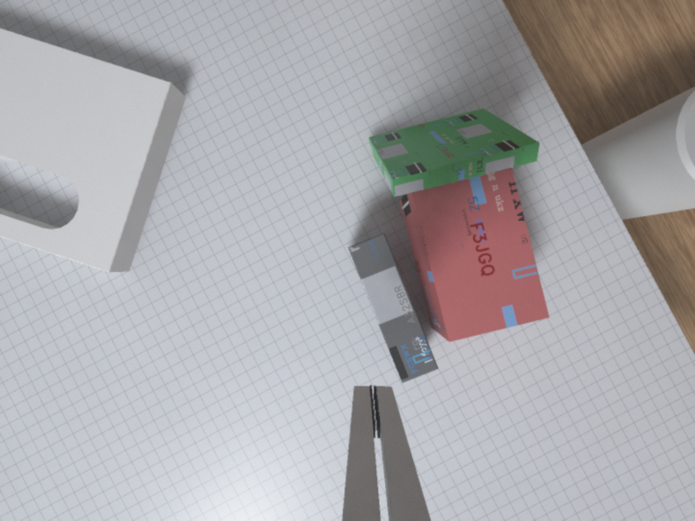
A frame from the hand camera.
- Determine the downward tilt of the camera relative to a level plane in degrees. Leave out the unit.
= 89
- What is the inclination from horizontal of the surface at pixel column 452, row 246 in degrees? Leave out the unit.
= 0
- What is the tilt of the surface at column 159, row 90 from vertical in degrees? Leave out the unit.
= 90
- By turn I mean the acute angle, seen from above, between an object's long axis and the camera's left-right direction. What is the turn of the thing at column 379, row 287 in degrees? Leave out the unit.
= 68
